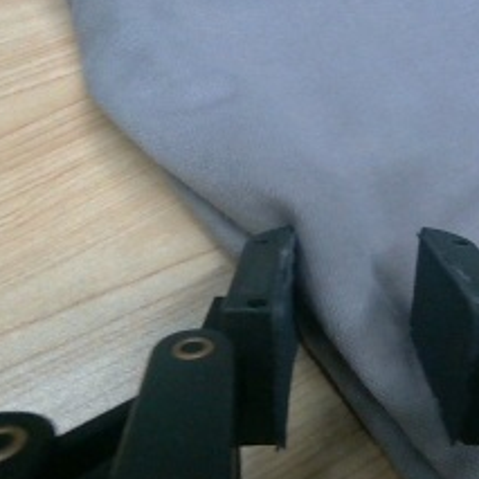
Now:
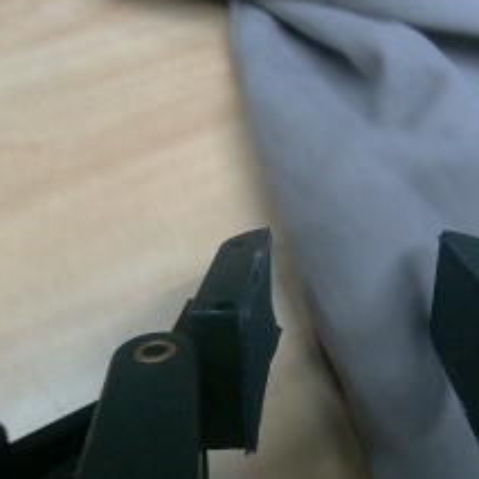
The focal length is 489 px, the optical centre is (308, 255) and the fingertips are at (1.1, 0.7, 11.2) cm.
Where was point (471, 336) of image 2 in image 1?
[447, 335]
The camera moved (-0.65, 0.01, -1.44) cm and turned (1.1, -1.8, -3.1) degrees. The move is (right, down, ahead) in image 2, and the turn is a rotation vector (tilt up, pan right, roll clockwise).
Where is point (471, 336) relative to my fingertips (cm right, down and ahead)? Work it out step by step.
In image 1: (447, 335)
Lens distortion: small
Without the rotation = (447, 335) rotated by (-1.1, 1.8, 3.1) degrees = (459, 353)
Parallax in y = 353 - 336 = 17 px
Pixels from centre = 353 - 255 = 98 px
Depth = (focal length * move down - pixels from centre * move ahead) / parallax = (489 * 0.01 - 98 * (-1.44)) / 17 = (4.89 - (-141.12)) / 17 = 146.01 / 17 = 8.6 cm
Right of the camera = (x - centre x) * depth / focal length = (471 - 308) * 8.6 / 489 = 2.9 cm
Down from the camera = (y - centre y) * depth / focal length = (336 - 255) * 8.6 / 489 = 1.4 cm
Offset = (right, down, depth) - fingertips = (2.9, 1.4, 8.6) - (1.1, 0.7, 11.2) = (1.8, 0.7, -2.6) cm
Between the fingers? maybe
